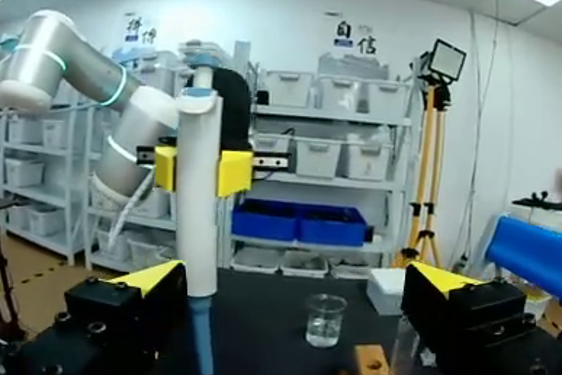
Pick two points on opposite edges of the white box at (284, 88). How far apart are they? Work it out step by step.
Physical size ~ 27.8 cm
Edges: (266, 87), (309, 90)
Apparent size = sqrt((309 - 266)**2 + (90 - 87)**2) = 43 px
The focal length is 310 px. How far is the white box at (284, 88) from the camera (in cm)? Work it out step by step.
Depth = focal length * physical size / apparent size = 310 * 27.8 / 43 = 200.4 cm
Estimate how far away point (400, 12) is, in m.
2.433
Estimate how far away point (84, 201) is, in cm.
195.0
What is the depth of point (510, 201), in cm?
242.4
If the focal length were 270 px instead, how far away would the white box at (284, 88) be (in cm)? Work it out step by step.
Depth = focal length * physical size / apparent size = 270 * 27.8 / 43 = 174.6 cm
